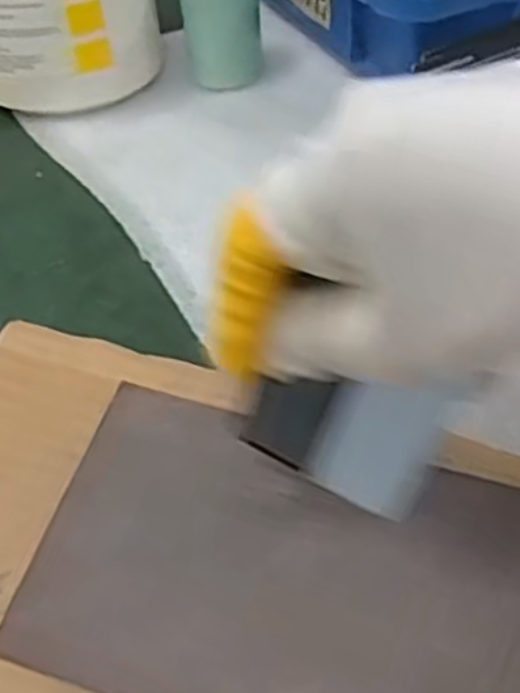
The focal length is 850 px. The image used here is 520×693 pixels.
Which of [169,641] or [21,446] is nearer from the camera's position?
[169,641]

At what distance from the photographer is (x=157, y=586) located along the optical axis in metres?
0.246

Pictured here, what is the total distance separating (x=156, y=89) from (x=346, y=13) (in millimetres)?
103

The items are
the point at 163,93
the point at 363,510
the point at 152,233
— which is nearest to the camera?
the point at 363,510

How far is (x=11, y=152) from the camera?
404 mm

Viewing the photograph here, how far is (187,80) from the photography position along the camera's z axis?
438mm

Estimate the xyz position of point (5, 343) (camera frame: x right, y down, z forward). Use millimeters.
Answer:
(-92, -1, 313)

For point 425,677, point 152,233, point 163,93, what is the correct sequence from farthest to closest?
1. point 163,93
2. point 152,233
3. point 425,677

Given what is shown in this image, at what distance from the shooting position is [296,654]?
23.1cm

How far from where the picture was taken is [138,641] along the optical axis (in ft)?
0.774

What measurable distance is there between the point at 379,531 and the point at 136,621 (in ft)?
0.243

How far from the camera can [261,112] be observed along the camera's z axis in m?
0.407

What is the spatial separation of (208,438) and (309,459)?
35mm

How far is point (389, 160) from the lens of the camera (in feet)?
0.582

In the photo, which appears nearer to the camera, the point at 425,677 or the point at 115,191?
the point at 425,677

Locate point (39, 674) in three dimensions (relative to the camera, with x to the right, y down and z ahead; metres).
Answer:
(-0.058, 0.087, 0.233)

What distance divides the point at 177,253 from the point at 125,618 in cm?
14.4

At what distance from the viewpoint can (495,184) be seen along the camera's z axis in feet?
0.560

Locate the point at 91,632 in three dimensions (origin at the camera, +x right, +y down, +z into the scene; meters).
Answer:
(-0.046, 0.078, 0.239)

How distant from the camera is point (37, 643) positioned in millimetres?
238

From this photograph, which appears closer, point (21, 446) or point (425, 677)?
point (425, 677)

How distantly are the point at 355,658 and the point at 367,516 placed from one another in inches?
1.71

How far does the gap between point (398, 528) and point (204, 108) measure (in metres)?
0.248
